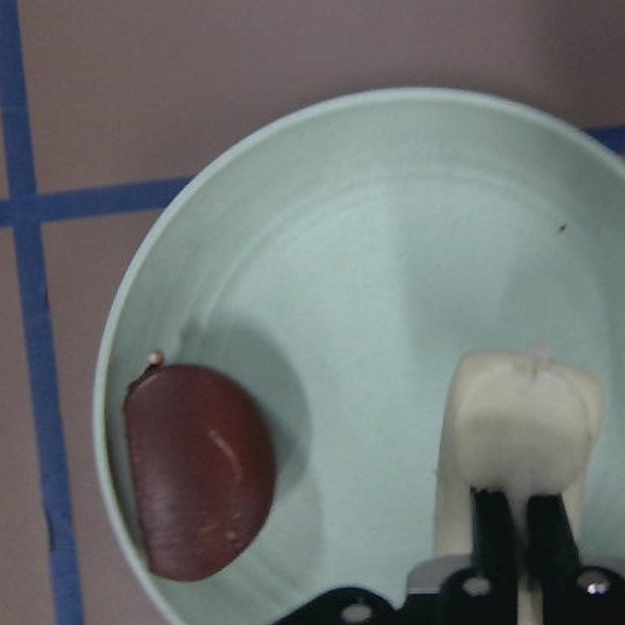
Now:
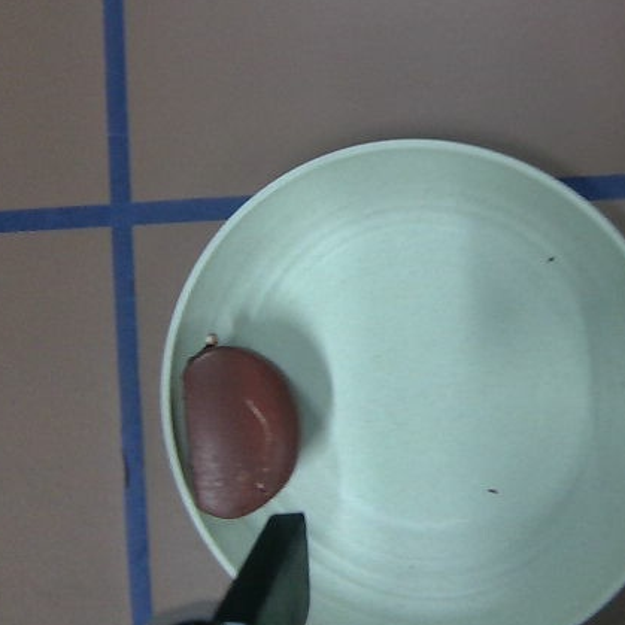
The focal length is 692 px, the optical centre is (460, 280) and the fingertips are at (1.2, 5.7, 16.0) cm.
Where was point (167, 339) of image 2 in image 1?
[98, 363]
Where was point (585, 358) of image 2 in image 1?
[606, 342]
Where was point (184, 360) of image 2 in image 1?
[122, 387]
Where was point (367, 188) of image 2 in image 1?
[340, 156]
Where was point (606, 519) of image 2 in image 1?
out of view
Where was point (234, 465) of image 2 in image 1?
[196, 515]
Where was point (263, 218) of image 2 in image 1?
[212, 201]
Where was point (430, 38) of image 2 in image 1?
out of view
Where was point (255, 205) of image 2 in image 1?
[201, 185]
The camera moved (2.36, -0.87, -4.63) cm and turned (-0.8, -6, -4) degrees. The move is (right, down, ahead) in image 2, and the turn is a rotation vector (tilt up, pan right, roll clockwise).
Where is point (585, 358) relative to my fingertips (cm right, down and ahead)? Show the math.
Match in image 1: (606, 342)
Lens distortion: small
With the camera's turn undone = (606, 342) rotated by (0.8, 6, 4) degrees = (679, 347)
Shift in x = 679 − 585 = 94 px
Pixels from centre = 679 − 460 = 219 px
Depth = (focal length × move right − pixels from centre × move ahead) ÷ shift = (692 × 2.36 − 219 × (-4.63)) ÷ 94 = (1633.12 − (-1013.97)) ÷ 94 = 2647.09 ÷ 94 = 28.2 cm
Right of the camera = (x − centre x) × depth ÷ focal length = (585 − 460) × 28.2 ÷ 692 = 5.1 cm
Down from the camera = (y − centre y) × depth ÷ focal length = (358 − 280) × 28.2 ÷ 692 = 3.2 cm
From the fingertips = (right, down, depth) − fingertips = (5.1, 3.2, 28.2) − (1.2, 5.7, 16.0) = (3.9, -2.5, 12.2) cm
Is that point where the fingertips would close? no
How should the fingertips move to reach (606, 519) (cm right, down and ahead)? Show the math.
Match in image 1: out of view, so can't triangulate
Depth ≈ 26.7 cm
Right of the camera = (x − centre x) × depth ÷ focal length = (606 − 460) × 26.7 ÷ 692 = 5.6 cm
Down from the camera = (y − centre y) × depth ÷ focal length = (519 − 280) × 26.7 ÷ 692 = 9.2 cm
From the fingertips = (right, down, depth) − fingertips = (5.6, 9.2, 26.7) − (1.2, 5.7, 16.0) = (4.4, 3.5, 10.7) cm
Is that point where the fingertips would close? no
